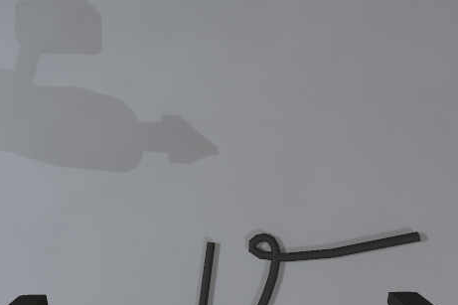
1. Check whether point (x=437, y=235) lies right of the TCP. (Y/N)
Y
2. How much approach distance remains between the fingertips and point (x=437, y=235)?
3.4 inches
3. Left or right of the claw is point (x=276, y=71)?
right
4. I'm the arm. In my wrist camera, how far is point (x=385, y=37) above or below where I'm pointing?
up: 3.2 inches
